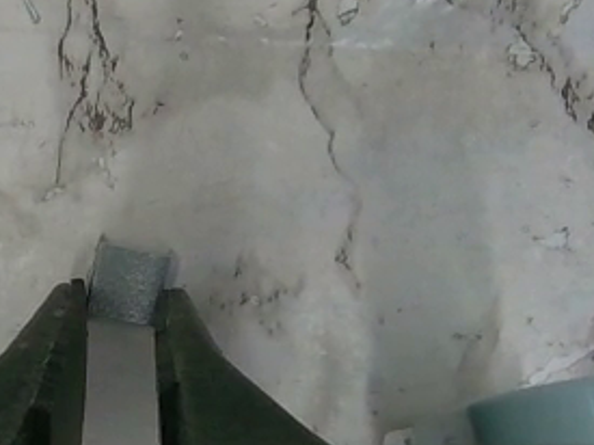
Camera distance of the small pale blue-green plastic stapler at (588, 413)? Use a full sentence.
Answer:
The range from the camera to the small pale blue-green plastic stapler at (588, 413) is 92 mm.
Please tell me the depth of the small grey metal staple strip at (130, 273) as seen from the camera. Use a full sentence.
Answer:
The distance between the lens and the small grey metal staple strip at (130, 273) is 148 mm.
What's the depth to pixel (245, 240)? Use a full sentence.
Answer:
The camera sees pixel (245, 240) at a depth of 150 mm.
Let me know the depth of pixel (340, 106). Use a full sentence.
Answer:
The depth of pixel (340, 106) is 146 mm.
Pixel (312, 348) is how far from the camera? Use a full sentence.
Answer:
Pixel (312, 348) is at a depth of 156 mm.
Camera distance of pixel (528, 83)? Use a full sentence.
Answer:
The estimated depth of pixel (528, 83) from the camera is 149 mm.
depth from camera for pixel (137, 130)
Use a full sentence.
Answer:
Pixel (137, 130) lies at roughly 144 mm from the camera.
Is pixel (281, 180) more than 80 mm from where the picture was taken? (Y/N)
Answer:
Y
